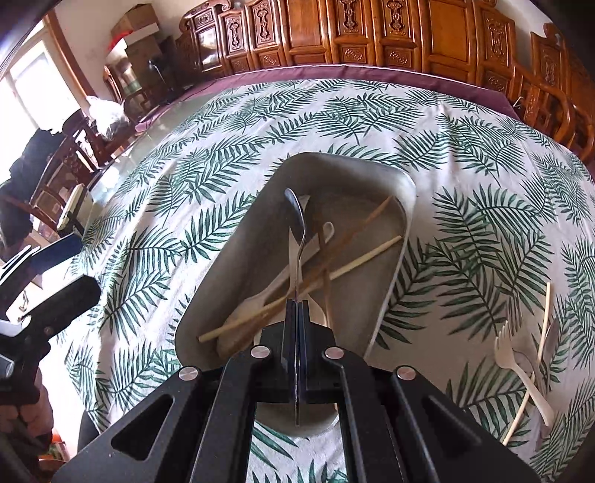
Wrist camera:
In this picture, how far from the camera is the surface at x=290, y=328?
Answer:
3.9 inches.
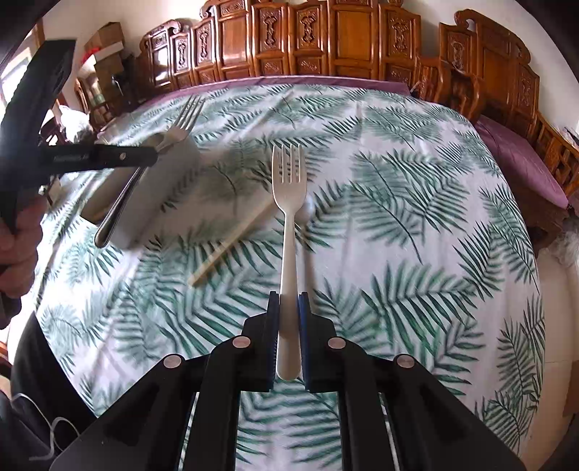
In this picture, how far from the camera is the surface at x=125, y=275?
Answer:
8.6 inches.
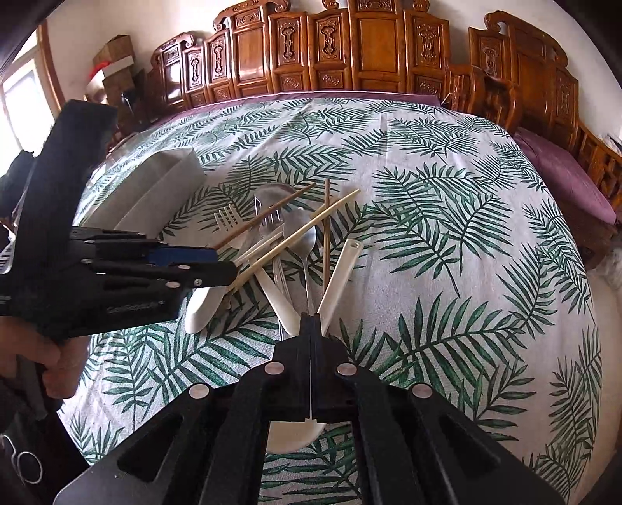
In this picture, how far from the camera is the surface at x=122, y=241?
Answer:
5.3 inches.
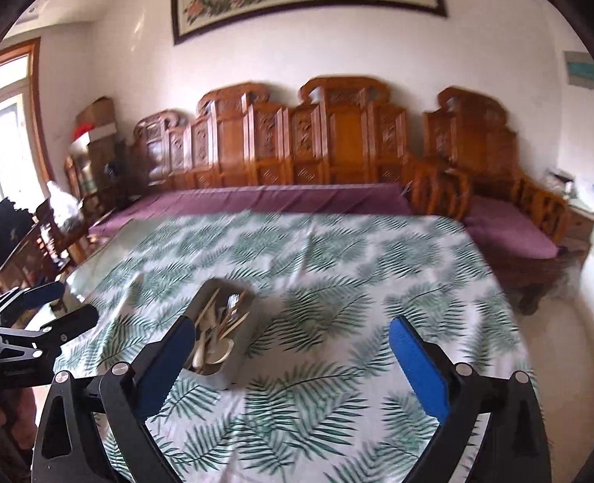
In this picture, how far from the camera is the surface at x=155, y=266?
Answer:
23.9 inches.
